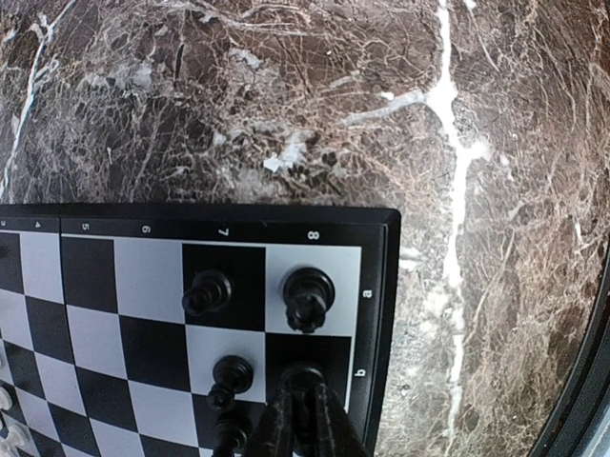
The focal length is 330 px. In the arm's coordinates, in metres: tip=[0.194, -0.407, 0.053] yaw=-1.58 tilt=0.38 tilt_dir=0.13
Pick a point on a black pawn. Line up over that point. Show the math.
Black pawn: pixel (233, 373)
Spot straight below the gripper: (304, 403)
Error right in the picture: about -0.027 m
Error up in the picture: about 0.001 m
Picture right, in the arm's axes = (cos(yaw), sin(yaw)) = (cos(-1.58), sin(-1.58)) = (-0.009, -1.000)
Picture up, in the arm's axes = (-sin(yaw), cos(yaw)) = (1.000, -0.009)
Move = error right * picture right + error up * picture up = -0.027 * (-0.009, -1.000) + 0.001 * (1.000, -0.009) = (0.001, 0.027) m
New position = tip + move = (0.194, -0.407) + (0.001, 0.027) = (0.195, -0.380) m
Length of the move = sqrt(0.001^2 + 0.027^2) = 0.027 m
Already lined up (within 0.02 m)? 0.027 >= 0.02, so no
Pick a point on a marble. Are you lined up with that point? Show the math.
Marble: pixel (456, 113)
Spot straight below the gripper: (304, 403)
Error right in the picture: about 0.063 m
Error up in the picture: about 0.100 m
Picture right, in the arm's axes = (cos(yaw), sin(yaw)) = (cos(-1.58), sin(-1.58)) = (-0.009, -1.000)
Picture up, in the arm's axes = (-sin(yaw), cos(yaw)) = (1.000, -0.009)
Move = error right * picture right + error up * picture up = 0.063 * (-0.009, -1.000) + 0.100 * (1.000, -0.009) = (0.099, -0.064) m
New position = tip + move = (0.194, -0.407) + (0.099, -0.064) = (0.293, -0.471) m
Length of the move = sqrt(0.099^2 + (-0.064)^2) = 0.118 m
Lined up (within 0.02 m)? 0.118 >= 0.02, so no
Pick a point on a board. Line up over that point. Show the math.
Board: pixel (107, 362)
Spot straight below the gripper: (304, 403)
Error right in the picture: about -0.090 m
Error up in the picture: about -0.006 m (measured parallel to the ground, though from here the point appears above the landing spot)
Picture right, in the arm's axes = (cos(yaw), sin(yaw)) = (cos(-1.58), sin(-1.58)) = (-0.009, -1.000)
Picture up, in the arm's axes = (-sin(yaw), cos(yaw)) = (1.000, -0.009)
Move = error right * picture right + error up * picture up = -0.090 * (-0.009, -1.000) + (-0.006) * (1.000, -0.009) = (-0.005, 0.090) m
New position = tip + move = (0.194, -0.407) + (-0.005, 0.090) = (0.189, -0.317) m
Length of the move = sqrt((-0.005)^2 + 0.090^2) = 0.090 m
Already lined up (within 0.02 m)? 0.090 >= 0.02, so no
